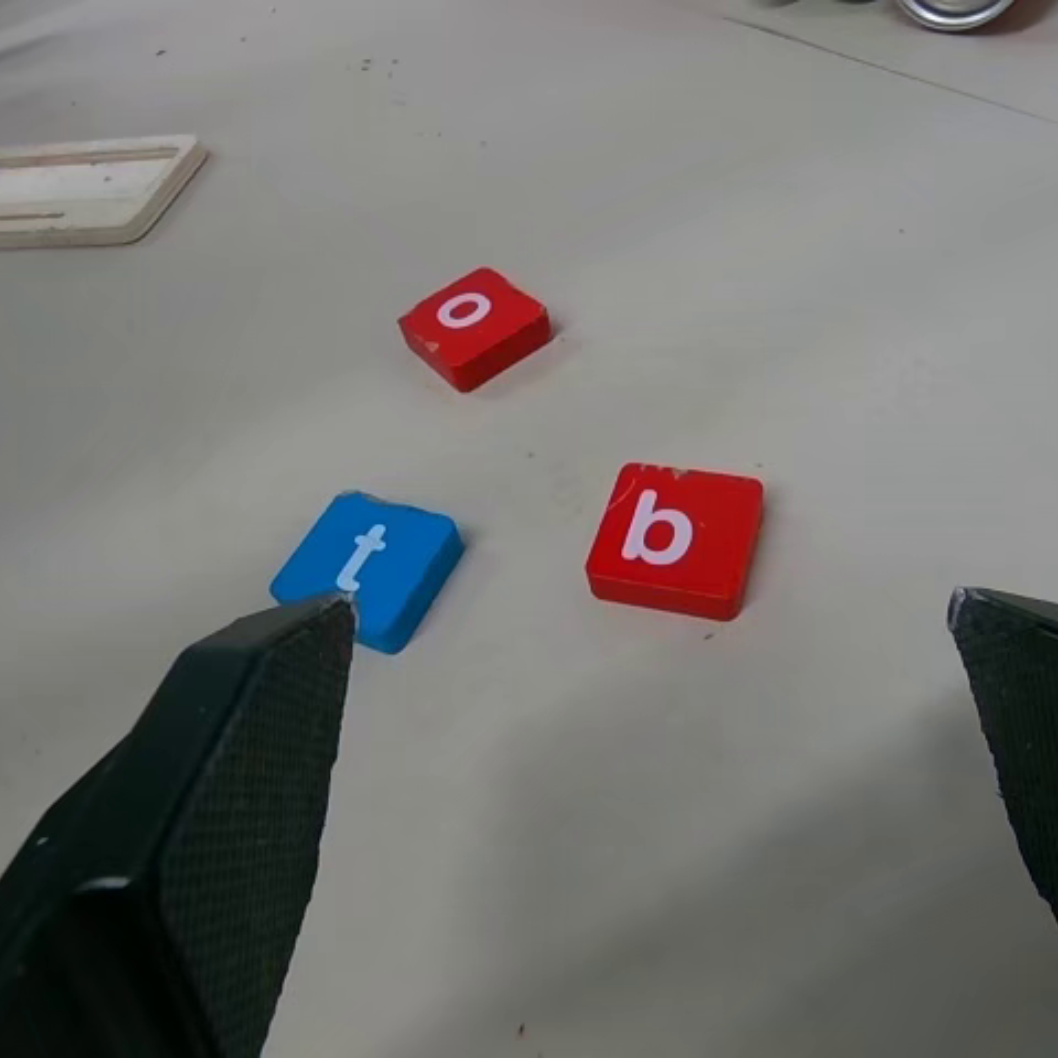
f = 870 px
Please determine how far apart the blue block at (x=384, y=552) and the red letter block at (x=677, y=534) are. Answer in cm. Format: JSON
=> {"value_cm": 6}
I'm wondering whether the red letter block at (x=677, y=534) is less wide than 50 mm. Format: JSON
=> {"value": true}
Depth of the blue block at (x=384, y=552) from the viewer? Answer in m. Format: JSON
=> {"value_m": 0.18}
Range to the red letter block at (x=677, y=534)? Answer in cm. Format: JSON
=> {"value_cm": 17}
